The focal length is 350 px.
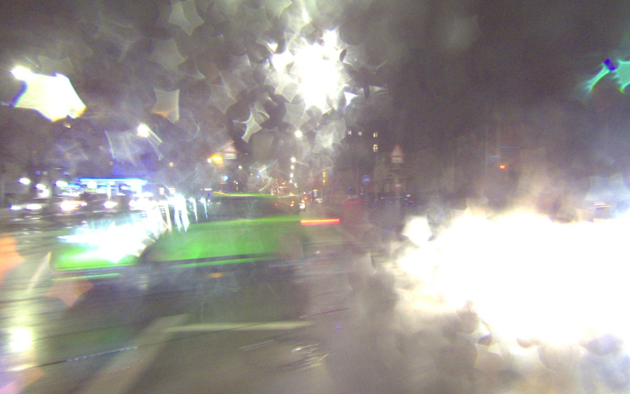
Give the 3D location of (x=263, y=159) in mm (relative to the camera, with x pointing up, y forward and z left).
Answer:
(5254, 50880, 7534)

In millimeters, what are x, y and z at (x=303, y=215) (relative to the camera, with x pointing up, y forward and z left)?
(-329, 6350, 215)

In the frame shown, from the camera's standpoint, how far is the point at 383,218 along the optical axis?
19.5 meters

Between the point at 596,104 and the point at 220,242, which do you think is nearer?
the point at 220,242

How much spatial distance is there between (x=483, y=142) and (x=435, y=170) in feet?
35.4

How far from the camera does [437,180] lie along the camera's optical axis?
36221 millimetres

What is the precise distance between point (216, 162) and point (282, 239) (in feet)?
51.7

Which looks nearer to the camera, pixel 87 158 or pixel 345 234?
pixel 345 234

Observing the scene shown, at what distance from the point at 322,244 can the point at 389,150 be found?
16.1 metres

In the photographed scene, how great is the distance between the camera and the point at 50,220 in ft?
57.1

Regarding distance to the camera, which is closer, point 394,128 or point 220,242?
point 220,242

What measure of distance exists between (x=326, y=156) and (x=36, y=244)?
58.8 meters

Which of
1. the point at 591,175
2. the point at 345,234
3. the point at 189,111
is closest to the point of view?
the point at 345,234

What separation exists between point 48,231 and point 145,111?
33.0 ft

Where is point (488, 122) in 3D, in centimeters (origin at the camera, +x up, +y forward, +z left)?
(582, 2792, -1413)

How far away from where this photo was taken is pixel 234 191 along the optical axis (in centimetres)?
636

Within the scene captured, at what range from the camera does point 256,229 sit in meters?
5.92

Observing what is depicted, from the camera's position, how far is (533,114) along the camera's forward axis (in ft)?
93.4

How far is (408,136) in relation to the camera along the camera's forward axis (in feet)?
70.2

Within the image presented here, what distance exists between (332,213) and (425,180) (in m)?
35.3

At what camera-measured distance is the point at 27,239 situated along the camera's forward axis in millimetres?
10290

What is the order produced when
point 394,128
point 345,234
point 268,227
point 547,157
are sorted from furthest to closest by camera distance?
point 394,128 → point 547,157 → point 345,234 → point 268,227

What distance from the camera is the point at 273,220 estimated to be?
6.03 metres
